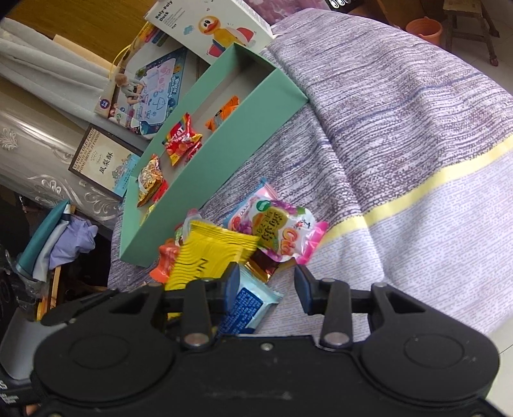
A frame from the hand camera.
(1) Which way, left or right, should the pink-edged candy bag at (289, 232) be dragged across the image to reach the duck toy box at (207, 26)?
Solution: left
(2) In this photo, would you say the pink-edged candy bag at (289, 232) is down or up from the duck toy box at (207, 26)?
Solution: down
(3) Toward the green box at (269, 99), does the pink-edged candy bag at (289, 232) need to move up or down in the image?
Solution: up
